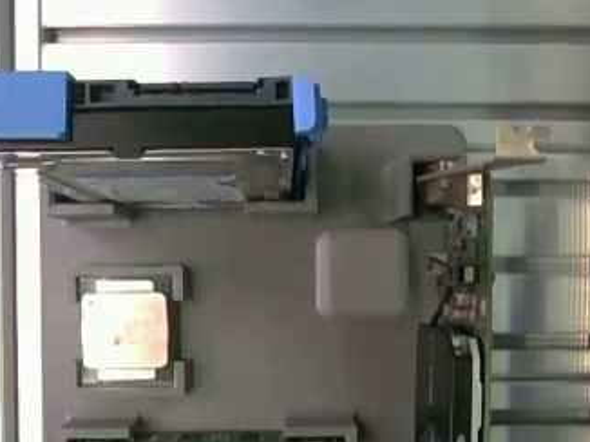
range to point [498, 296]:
37.3 centimeters.
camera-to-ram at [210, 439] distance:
35.3 centimeters.
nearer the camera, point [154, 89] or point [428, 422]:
Point [154, 89].
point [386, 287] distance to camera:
22.7 centimeters.
